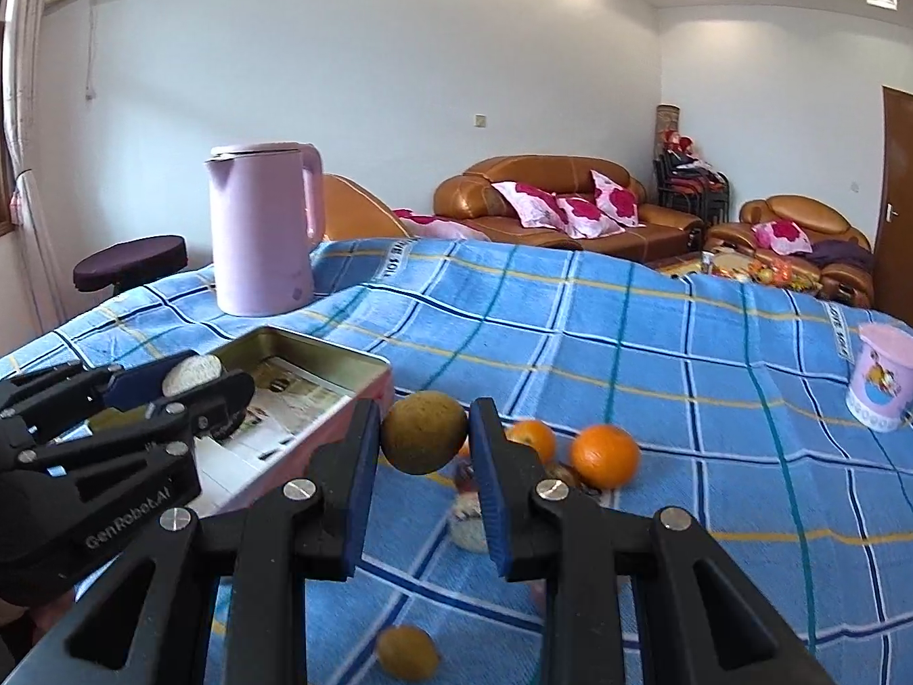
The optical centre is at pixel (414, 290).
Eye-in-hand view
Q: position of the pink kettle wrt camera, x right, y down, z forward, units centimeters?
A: -18.2, -12.0, 46.1
